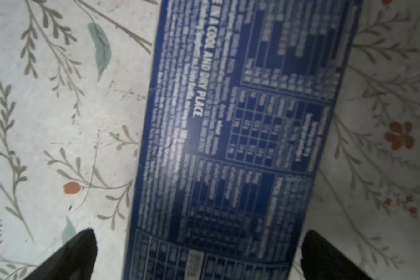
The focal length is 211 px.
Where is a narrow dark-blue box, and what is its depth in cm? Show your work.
Pixel: (234, 118)
Edges: (146, 112), (325, 137)
Size in pixels = sqrt((325 - 146)^2 + (137 - 112)^2) = 181 px
Physical size ≈ 6.5 cm
Depth = focal length * physical size / size in pixels = 211 * 6.5 / 181 = 7.6 cm
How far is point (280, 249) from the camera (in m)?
0.08
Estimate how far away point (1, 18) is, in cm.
11.0
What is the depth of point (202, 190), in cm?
7.7
